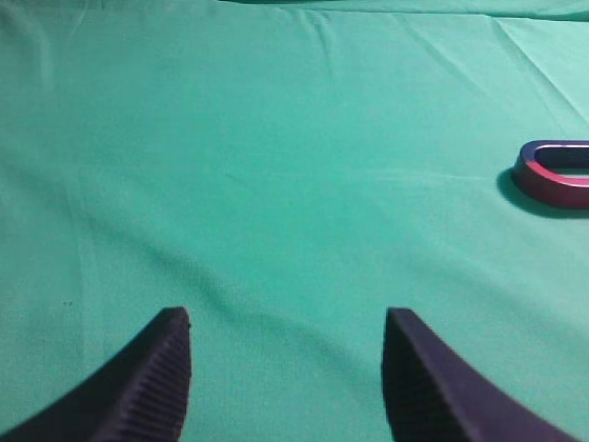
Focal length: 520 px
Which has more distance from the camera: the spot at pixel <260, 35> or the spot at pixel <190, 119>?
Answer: spot at pixel <260, 35>
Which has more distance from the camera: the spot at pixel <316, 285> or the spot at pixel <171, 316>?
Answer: spot at pixel <316, 285>
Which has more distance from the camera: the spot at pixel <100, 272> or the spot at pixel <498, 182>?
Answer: spot at pixel <498, 182>
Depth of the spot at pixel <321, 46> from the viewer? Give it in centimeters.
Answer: 49.3
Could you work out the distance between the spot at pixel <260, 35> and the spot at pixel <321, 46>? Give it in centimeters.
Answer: 6.3
